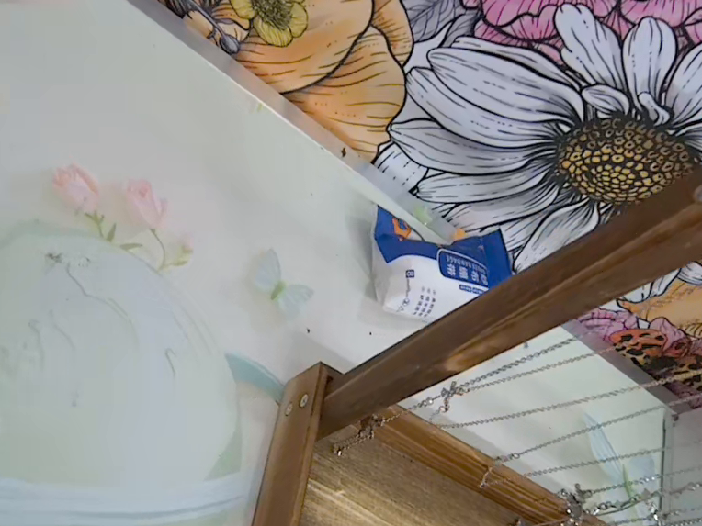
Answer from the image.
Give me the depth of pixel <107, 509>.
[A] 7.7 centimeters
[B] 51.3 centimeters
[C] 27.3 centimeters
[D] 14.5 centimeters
C

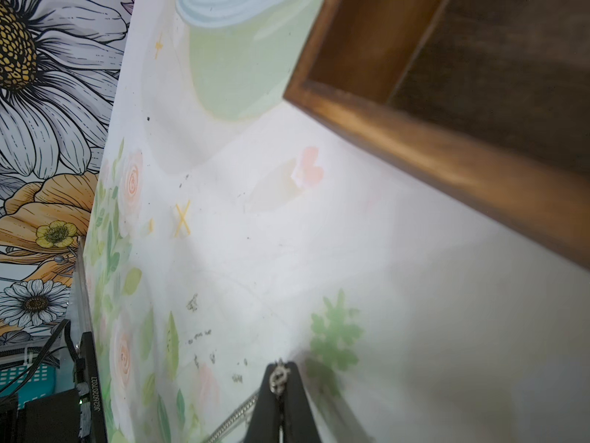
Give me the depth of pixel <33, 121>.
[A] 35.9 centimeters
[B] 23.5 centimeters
A

